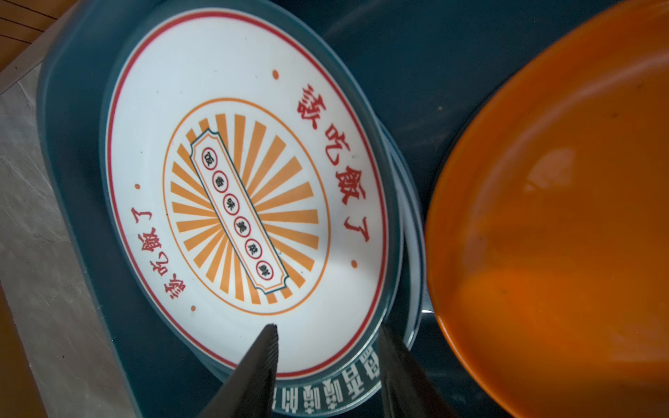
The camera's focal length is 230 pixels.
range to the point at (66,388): 16 in
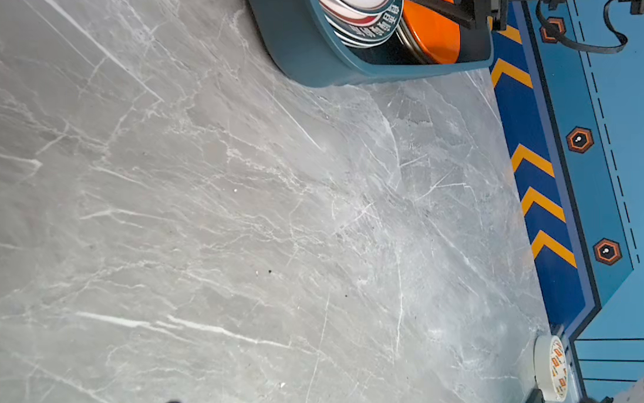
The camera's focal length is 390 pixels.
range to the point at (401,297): 15 in
